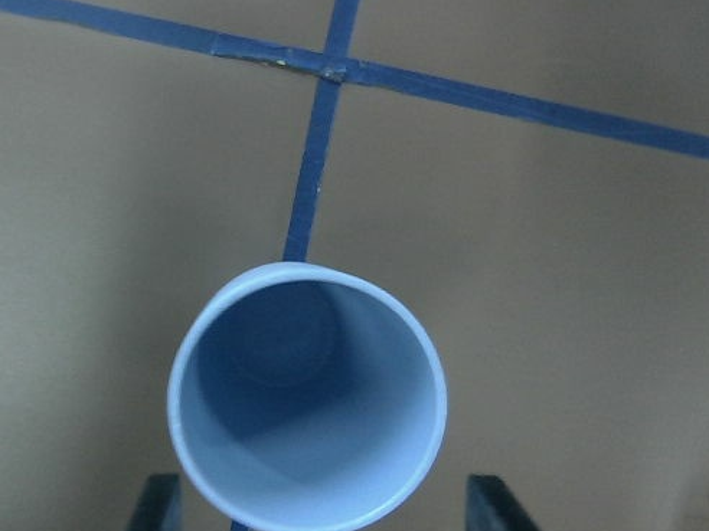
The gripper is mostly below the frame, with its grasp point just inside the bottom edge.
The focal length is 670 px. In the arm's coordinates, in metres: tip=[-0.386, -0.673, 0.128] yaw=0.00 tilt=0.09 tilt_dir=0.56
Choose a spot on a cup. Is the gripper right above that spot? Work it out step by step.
Cup: pixel (309, 395)
Going straight down, the gripper lands at: (277, 377)
Gap right in the image ≈ 0.012 m
Gap up in the image ≈ -0.005 m
Image right, in the arm's axes = (cos(yaw), sin(yaw)) = (cos(0.00), sin(0.00)) = (1.000, 0.000)
Image up, in the arm's axes = (-sin(yaw), cos(yaw)) = (0.000, 1.000)
Move = gap right · image right + gap up · image up = 0.012 · (1.000, 0.000) + (-0.005) · (0.000, 1.000) = (0.012, -0.005) m
New position = tip + move = (-0.386, -0.673) + (0.012, -0.005) = (-0.374, -0.678) m
Length of the move = √(0.012² + (-0.005)²) = 0.013 m
Lined up (within 0.02 m)? 0.013 < 0.02, so yes
